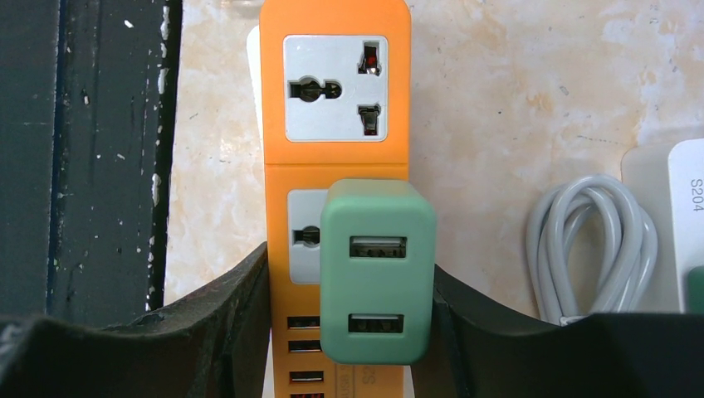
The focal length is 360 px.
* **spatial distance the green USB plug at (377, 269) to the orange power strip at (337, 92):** 6.1 cm
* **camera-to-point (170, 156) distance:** 21.1 cm
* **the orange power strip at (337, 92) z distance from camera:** 11.6 cm
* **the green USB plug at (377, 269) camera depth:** 8.6 cm
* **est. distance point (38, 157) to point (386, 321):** 23.5 cm
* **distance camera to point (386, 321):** 9.0 cm
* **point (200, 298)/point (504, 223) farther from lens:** Point (504, 223)
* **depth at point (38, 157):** 20.9 cm
